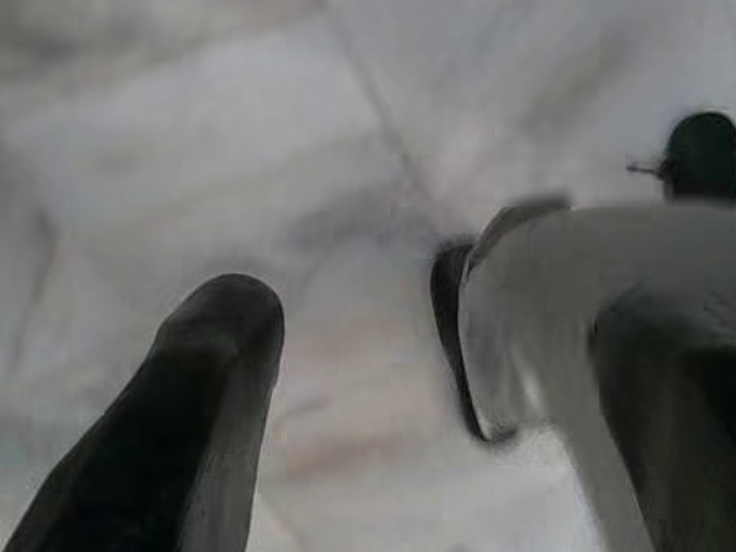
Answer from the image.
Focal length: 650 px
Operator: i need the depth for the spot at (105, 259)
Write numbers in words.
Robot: Fifty-nine centimetres
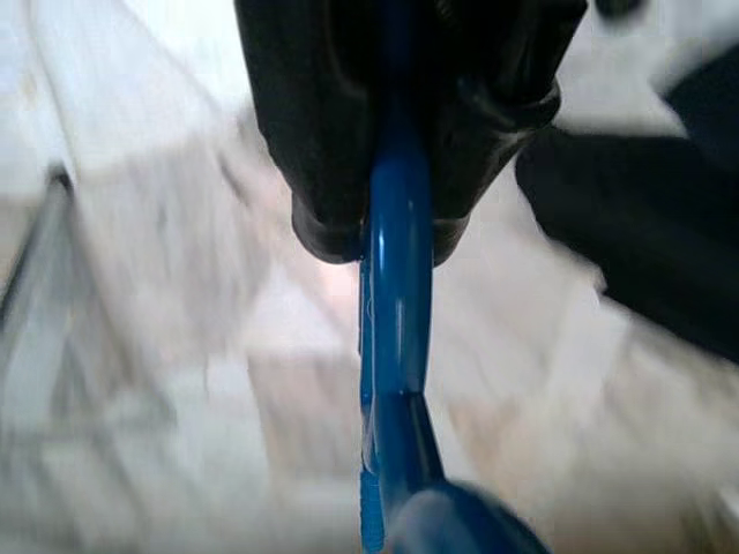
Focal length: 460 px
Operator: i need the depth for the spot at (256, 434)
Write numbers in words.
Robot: Eighty-three centimetres
